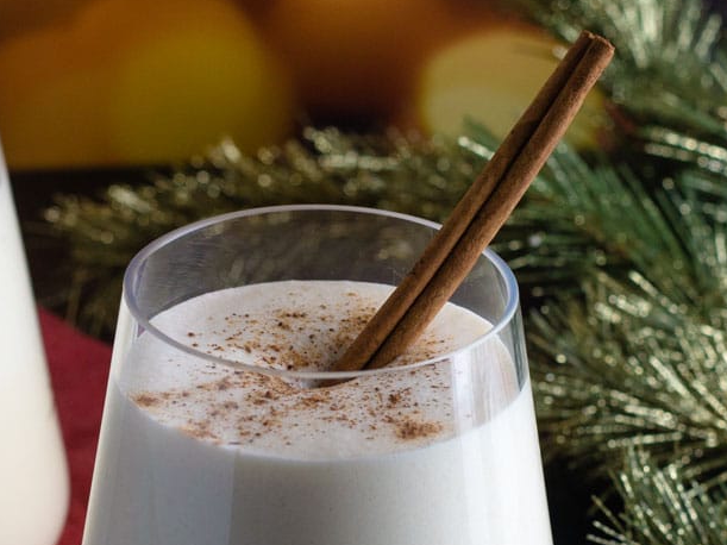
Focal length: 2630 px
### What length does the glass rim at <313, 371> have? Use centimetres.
It measures roughly 7.7 centimetres.

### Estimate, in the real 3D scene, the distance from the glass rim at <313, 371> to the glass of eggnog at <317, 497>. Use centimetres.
I get 2.4 centimetres.

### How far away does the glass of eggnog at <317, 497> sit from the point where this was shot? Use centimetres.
About 48.5 centimetres from the camera.

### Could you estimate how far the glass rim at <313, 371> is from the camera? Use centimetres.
Roughly 49.2 centimetres.

